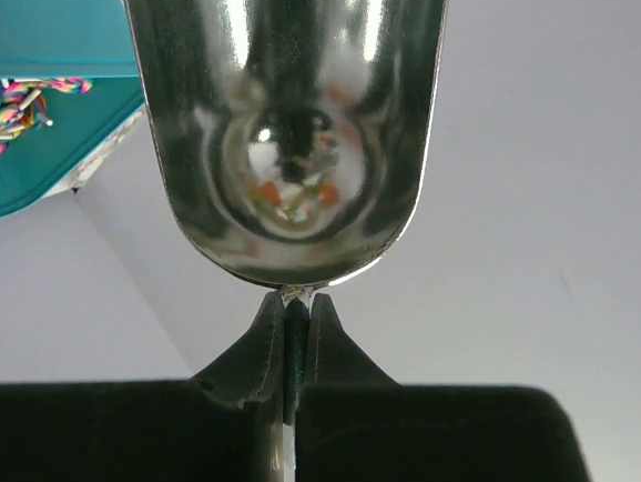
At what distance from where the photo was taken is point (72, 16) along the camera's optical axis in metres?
0.20

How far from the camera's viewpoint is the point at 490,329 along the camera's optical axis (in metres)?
0.37

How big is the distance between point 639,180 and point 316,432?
32.0 cm

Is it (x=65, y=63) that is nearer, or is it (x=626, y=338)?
(x=65, y=63)

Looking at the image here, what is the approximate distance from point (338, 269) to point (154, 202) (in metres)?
0.48

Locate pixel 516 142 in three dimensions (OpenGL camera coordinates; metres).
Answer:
(0.136, 0.068, -0.302)

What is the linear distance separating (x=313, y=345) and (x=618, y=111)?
0.27 metres

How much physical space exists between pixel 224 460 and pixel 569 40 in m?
0.31

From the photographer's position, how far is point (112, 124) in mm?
282

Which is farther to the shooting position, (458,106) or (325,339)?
(458,106)

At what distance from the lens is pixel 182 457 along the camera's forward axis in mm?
37

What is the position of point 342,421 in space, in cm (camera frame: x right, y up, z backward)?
(0.2, -1.3, -3.2)

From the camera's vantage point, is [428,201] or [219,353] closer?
[428,201]

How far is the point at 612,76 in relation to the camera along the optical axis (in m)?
0.26

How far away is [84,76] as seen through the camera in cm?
19.4

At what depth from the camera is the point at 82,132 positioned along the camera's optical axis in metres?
0.29

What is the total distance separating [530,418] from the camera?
32mm
